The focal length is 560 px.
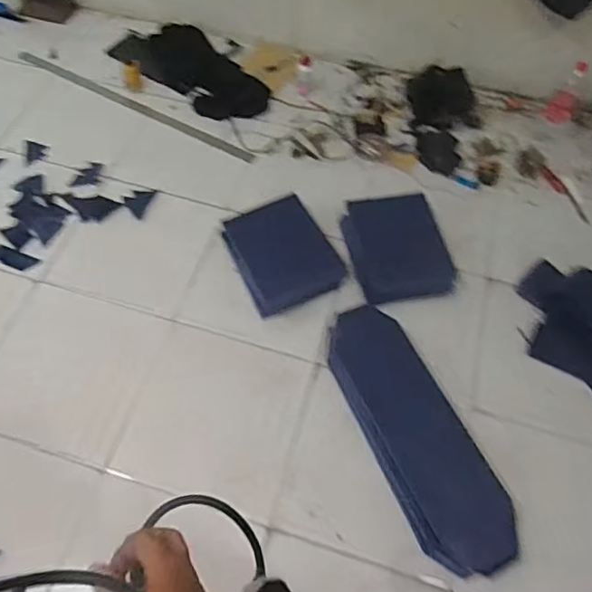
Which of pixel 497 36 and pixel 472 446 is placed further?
pixel 497 36

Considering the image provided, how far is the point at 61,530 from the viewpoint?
1.243 metres

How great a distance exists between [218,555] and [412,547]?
16.63 inches

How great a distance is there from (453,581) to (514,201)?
1.081 meters

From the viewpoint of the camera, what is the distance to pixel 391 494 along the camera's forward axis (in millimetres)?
1299

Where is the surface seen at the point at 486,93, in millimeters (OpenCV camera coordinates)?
(631, -671, 1795)

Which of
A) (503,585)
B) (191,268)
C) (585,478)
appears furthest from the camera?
(191,268)

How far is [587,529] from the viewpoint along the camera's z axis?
4.250 ft

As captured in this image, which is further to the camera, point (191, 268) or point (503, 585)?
point (191, 268)

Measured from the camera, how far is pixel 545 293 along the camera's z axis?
158.2 centimetres

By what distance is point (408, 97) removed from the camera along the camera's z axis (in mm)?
1900

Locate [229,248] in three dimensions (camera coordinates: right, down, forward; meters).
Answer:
(-0.186, -0.136, 1.546)

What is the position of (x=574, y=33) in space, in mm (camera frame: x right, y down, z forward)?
(807, -763, 1560)

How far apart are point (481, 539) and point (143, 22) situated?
1.925m

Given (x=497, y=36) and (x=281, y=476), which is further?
(x=497, y=36)

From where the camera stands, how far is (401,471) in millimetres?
1310

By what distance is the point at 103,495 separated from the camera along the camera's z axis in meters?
1.292

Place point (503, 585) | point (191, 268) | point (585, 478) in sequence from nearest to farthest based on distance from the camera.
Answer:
point (503, 585)
point (585, 478)
point (191, 268)

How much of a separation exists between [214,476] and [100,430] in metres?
0.300

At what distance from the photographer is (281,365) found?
1.401m

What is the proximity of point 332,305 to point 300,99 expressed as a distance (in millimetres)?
750

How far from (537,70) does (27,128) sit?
5.353 feet

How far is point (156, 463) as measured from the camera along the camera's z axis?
134.8 cm
